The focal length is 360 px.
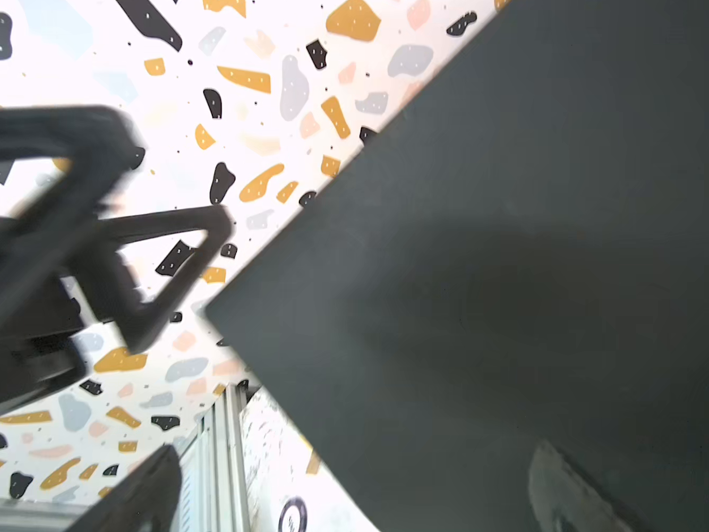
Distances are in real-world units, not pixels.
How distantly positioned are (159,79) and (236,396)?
401mm

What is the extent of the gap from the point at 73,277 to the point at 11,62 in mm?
292

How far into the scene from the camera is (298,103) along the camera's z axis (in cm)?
41.6

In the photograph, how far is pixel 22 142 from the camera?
0.076 metres

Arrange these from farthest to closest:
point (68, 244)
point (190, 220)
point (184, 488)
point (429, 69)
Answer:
point (184, 488) → point (429, 69) → point (190, 220) → point (68, 244)

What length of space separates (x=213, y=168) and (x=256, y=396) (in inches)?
11.31

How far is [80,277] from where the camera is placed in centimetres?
17.1

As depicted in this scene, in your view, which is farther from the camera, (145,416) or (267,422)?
(145,416)

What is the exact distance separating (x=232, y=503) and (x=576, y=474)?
457 millimetres

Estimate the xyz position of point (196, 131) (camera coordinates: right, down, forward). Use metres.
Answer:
(-0.176, -0.141, 0.395)

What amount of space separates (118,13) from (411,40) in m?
0.308

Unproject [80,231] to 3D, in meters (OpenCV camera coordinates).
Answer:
(-0.061, -0.007, 0.080)

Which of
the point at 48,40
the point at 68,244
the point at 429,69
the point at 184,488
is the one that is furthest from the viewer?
the point at 184,488

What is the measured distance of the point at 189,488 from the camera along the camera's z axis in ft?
1.671

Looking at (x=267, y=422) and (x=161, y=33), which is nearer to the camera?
(x=161, y=33)

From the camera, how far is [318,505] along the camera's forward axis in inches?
13.35

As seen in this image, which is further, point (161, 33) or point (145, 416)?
point (145, 416)

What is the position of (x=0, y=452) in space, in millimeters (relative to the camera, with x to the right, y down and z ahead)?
(-475, 234, 486)

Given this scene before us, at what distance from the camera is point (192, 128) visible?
1.287ft

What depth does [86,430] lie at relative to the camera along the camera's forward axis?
0.515 meters

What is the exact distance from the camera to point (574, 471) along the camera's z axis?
0.263ft

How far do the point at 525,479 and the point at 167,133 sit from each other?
43.4cm

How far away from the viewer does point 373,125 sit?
1.496 ft
